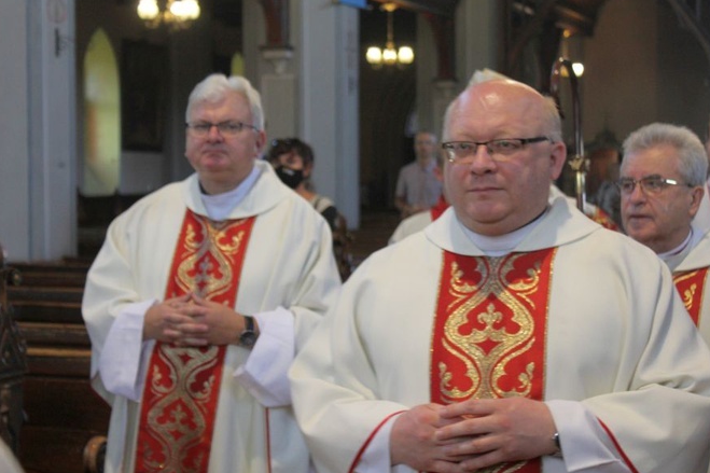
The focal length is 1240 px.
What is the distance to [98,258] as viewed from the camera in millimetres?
3860

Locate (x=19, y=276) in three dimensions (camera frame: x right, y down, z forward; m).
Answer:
(-1.09, 0.13, 4.03)

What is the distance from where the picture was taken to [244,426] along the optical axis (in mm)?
3694

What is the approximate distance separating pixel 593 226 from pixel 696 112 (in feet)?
64.6

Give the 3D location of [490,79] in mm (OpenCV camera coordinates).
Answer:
(302, -350, 2745)

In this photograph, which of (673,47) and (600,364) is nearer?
(600,364)

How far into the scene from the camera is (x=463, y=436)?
2.43 meters

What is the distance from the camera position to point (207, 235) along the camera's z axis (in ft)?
12.8

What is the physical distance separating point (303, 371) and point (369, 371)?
161mm

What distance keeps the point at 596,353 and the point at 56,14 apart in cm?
745

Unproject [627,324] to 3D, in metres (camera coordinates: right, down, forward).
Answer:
(0.56, 0.18, 2.55)

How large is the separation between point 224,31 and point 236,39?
47 cm

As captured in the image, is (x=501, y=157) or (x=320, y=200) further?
(x=320, y=200)

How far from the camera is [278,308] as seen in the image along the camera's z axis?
3661 mm

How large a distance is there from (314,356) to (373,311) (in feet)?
0.58

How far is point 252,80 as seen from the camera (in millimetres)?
13353

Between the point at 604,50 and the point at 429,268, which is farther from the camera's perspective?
the point at 604,50

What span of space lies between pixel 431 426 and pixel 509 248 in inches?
18.5

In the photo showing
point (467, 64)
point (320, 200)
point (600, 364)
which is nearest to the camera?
point (600, 364)

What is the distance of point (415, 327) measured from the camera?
2.69 m

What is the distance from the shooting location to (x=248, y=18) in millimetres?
13501

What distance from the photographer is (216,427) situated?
146 inches

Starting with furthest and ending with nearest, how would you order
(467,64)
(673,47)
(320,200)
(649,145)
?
(673,47) > (467,64) > (320,200) > (649,145)
